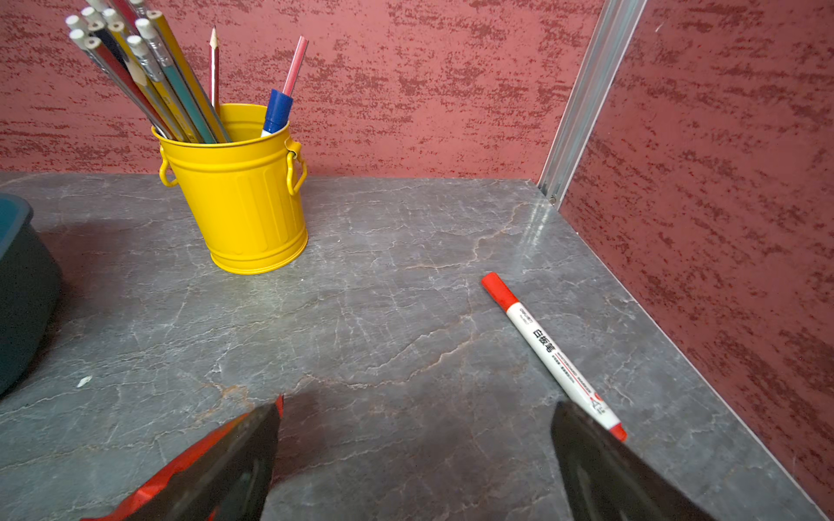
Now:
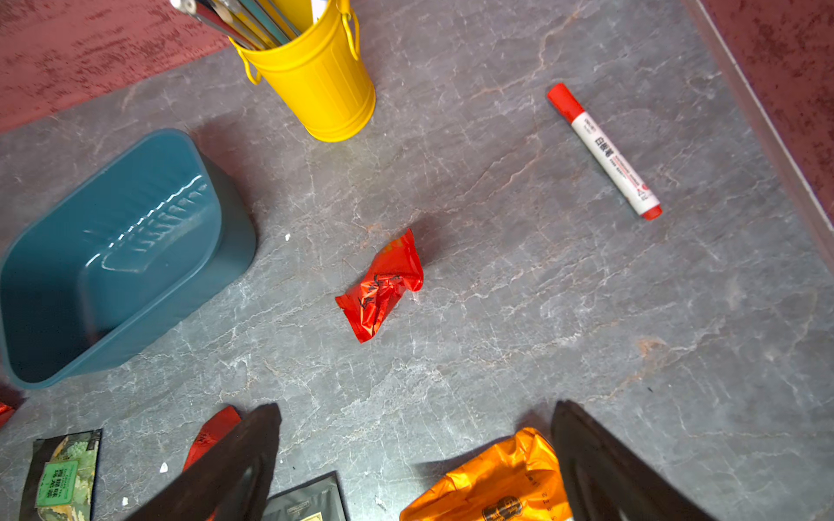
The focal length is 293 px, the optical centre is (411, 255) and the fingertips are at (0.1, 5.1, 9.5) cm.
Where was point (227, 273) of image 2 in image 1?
out of view
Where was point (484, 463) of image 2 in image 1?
out of view
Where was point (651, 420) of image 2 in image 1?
out of view
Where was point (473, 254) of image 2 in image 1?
[374, 464]
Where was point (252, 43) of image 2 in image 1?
[168, 128]
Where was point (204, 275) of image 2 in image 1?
out of view
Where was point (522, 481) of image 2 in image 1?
out of view
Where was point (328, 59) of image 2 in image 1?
[256, 179]
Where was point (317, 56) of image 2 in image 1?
[244, 170]
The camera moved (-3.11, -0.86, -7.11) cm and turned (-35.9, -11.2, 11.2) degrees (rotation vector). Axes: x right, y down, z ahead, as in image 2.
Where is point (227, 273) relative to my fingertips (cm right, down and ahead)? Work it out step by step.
Match in image 1: out of view, so can't triangulate
Depth by eye ≈ 29.0 cm
Right of the camera = (x − centre x) × depth ÷ focal length = (227 − 411) × 29.0 ÷ 293 = -18.2 cm
Down from the camera = (y − centre y) × depth ÷ focal length = (273 − 255) × 29.0 ÷ 293 = 1.8 cm
Offset = (right, down, depth) − fingertips = (-18.2, 1.8, 29.0) − (0.1, 5.1, 9.5) = (-18.3, -3.3, 19.5) cm
Between the fingers? no
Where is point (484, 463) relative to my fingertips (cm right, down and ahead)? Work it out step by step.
Match in image 1: out of view, so can't triangulate
Depth by eye ≈ 23.2 cm
Right of the camera ≈ 5.8 cm
Down from the camera ≈ 15.4 cm
Offset = (right, down, depth) − fingertips = (5.8, 15.4, 23.2) − (0.1, 5.1, 9.5) = (5.7, 10.3, 13.7) cm
Between the fingers? no
